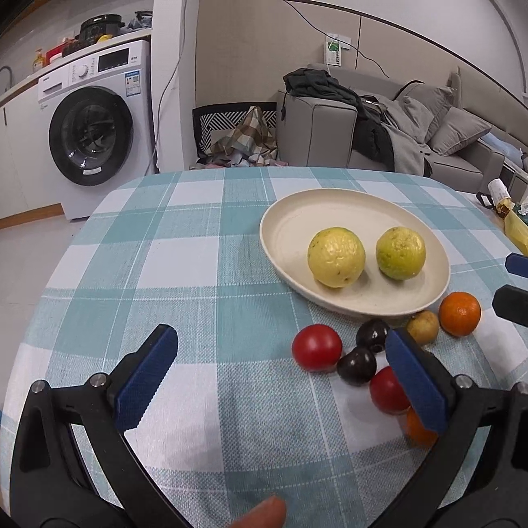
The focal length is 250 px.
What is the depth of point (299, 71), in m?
0.861
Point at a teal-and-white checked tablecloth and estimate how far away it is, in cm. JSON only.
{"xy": [174, 260], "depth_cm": 23.1}
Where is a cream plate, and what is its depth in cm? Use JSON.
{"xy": [288, 219], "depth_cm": 27.8}
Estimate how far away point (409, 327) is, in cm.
16.6
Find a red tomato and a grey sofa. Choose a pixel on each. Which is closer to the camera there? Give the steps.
Red tomato: pixel (317, 347), depth ≈ 14.3 cm
Grey sofa: pixel (329, 134), depth ≈ 85.8 cm
Compare the depths: 14.3 < 85.8
Closer to the camera: red tomato
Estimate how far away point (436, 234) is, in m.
0.302
